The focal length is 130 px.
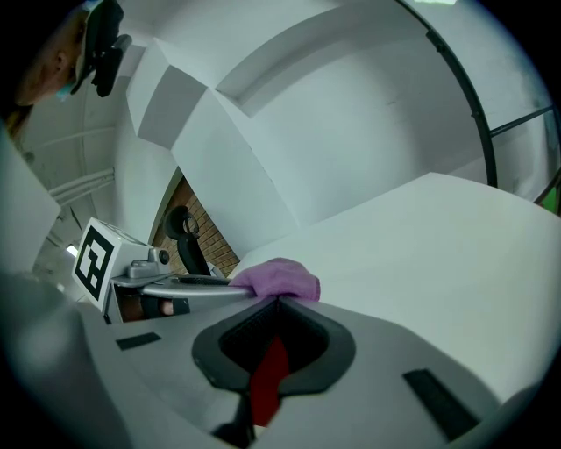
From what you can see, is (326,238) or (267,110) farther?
(267,110)

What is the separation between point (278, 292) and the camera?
0.096 meters

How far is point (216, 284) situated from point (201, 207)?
949mm

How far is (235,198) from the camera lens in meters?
0.535

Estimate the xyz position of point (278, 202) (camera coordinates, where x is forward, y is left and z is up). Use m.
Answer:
(0.482, 0.008, 0.094)

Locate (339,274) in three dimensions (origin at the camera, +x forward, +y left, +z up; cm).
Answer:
(20.9, -10.1, -8.1)

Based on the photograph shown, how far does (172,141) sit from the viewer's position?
0.504 meters

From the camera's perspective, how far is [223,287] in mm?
113

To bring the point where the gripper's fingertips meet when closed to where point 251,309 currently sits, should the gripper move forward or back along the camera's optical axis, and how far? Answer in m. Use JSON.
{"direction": "back", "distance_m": 0.025}

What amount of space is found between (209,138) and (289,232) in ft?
1.699

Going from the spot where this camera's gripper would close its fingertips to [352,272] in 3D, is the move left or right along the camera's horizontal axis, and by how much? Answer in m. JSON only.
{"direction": "right", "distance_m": 0.126}

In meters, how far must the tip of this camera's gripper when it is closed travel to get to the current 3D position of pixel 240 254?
0.613

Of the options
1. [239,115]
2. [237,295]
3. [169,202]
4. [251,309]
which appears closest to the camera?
[251,309]

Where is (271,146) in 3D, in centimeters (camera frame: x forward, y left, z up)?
(55.7, 4.3, 37.4)

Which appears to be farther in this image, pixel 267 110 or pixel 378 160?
pixel 267 110

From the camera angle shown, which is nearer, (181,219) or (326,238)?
(326,238)

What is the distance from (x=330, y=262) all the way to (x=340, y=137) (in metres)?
0.508

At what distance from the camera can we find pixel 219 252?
1.045 m

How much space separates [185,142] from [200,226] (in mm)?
678

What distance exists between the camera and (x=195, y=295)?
0.090m

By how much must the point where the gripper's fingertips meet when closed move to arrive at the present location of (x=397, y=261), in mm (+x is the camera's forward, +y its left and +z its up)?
(50, -181, 2)

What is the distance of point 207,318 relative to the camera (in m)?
0.061

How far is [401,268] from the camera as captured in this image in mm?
143

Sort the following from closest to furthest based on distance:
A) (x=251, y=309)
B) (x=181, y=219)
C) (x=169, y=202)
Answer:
1. (x=251, y=309)
2. (x=181, y=219)
3. (x=169, y=202)

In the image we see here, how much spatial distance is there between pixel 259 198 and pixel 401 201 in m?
0.458

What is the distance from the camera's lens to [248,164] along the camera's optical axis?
453mm

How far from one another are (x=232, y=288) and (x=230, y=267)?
107.9cm
